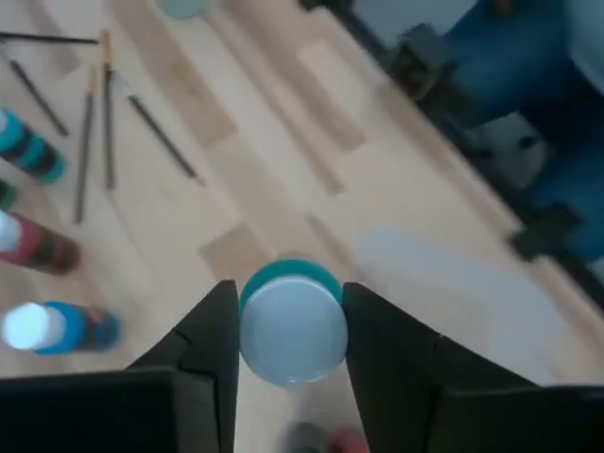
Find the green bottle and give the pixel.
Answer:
(293, 330)

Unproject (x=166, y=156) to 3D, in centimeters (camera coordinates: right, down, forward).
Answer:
(-12.1, -6.2, 35.6)

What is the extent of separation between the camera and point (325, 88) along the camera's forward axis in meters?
0.377

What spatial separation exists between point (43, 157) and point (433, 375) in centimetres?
35.6

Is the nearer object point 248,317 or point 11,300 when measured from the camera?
point 248,317

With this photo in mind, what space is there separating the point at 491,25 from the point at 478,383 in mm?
730

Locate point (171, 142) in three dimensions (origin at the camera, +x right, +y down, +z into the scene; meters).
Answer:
(-0.117, -0.075, 0.359)

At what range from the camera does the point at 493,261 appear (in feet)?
1.108

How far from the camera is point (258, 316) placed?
97 millimetres

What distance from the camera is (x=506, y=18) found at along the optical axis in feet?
2.115

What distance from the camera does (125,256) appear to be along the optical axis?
0.331 metres

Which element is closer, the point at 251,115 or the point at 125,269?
the point at 125,269

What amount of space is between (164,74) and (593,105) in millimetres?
635

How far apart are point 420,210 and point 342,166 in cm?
7.5

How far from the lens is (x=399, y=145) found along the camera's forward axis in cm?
36.4

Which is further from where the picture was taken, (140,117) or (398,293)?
(140,117)

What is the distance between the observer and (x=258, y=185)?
0.350 m

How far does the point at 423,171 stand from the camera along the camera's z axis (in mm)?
357
